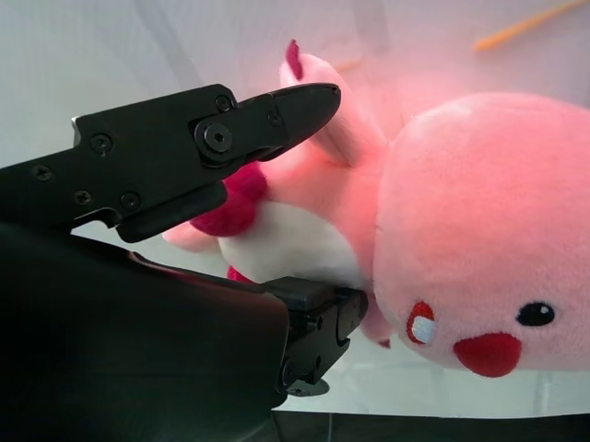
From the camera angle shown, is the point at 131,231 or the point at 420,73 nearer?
the point at 131,231

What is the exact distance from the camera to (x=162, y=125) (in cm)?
7.7

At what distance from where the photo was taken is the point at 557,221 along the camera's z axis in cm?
10.4

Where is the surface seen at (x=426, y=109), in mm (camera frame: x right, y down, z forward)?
(58, -52, 164)

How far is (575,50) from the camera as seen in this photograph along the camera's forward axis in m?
0.14

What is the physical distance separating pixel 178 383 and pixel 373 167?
0.10 meters

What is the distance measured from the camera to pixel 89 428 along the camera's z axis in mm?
55

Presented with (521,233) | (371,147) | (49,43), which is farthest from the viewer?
(49,43)

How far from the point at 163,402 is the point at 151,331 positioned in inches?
0.53

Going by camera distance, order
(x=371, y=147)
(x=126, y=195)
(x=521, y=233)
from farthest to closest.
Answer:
(x=371, y=147) → (x=521, y=233) → (x=126, y=195)

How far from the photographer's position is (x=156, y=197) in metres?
0.08

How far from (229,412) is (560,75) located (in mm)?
173

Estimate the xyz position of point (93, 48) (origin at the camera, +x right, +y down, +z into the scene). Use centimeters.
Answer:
(-9.6, -8.2, 16.9)

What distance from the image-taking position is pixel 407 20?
0.465ft

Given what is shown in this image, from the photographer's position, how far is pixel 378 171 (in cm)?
14.1

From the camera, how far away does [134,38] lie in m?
0.16

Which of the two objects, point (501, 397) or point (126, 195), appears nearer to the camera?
point (126, 195)

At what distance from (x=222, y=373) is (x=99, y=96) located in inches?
6.77

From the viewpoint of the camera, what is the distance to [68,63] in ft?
0.58

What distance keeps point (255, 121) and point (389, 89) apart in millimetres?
92

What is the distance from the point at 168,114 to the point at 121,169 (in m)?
0.02

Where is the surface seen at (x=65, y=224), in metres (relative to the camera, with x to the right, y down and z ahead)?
(-0.042, 0.000, 0.066)
